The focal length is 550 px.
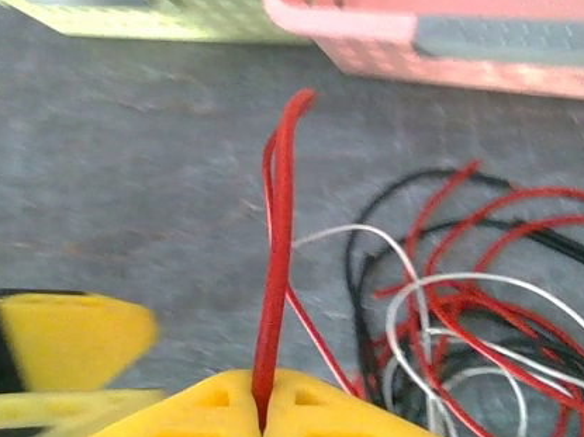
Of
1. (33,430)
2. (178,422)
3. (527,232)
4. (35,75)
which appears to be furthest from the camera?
(35,75)

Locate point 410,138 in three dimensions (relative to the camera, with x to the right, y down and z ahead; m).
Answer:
(0.058, -0.040, 0.274)

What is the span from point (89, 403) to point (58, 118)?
269 mm

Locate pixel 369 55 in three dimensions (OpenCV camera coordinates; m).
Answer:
(0.035, -0.074, 0.248)

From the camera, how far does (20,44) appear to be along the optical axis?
0.385 metres

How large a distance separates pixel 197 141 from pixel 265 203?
5.9cm

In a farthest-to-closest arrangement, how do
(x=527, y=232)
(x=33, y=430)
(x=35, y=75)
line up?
(x=35, y=75), (x=527, y=232), (x=33, y=430)

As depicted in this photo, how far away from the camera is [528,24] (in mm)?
178

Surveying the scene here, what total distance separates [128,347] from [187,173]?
0.119 m

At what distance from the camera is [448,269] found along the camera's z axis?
258mm

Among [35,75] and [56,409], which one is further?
[35,75]

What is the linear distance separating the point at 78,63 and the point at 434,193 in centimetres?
25.1

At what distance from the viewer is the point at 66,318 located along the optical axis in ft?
0.723

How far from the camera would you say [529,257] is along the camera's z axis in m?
0.247

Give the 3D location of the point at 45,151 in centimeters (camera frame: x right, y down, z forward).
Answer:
(-16.5, -4.5, 36.0)

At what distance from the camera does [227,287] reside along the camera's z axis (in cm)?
29.7

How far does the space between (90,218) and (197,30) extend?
133mm

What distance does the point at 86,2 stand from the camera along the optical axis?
25.9cm

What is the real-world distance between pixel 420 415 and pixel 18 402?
0.574 ft

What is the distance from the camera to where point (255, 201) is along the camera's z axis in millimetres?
299

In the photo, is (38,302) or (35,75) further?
(35,75)

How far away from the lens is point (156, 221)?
32.0 cm

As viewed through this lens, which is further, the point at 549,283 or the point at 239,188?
the point at 239,188
